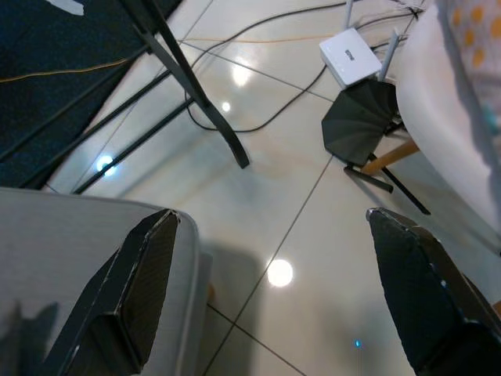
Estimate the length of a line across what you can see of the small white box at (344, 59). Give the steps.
Physical span ≈ 10.5 cm
Edge pixels: (330, 69), (367, 45)
Span in pixels = √((367 - 330)² + (69 - 45)²) = 44 px
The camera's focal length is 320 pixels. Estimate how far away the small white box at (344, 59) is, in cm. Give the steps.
Depth = focal length · physical span / span in pixels = 320 · 10.5 / 44 = 76.4 cm
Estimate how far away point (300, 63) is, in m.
0.857
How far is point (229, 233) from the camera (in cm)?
74.9
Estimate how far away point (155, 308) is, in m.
0.086
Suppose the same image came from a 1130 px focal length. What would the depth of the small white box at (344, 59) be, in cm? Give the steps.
Depth = focal length · physical span / span in pixels = 1130 · 10.5 / 44 = 269.7 cm
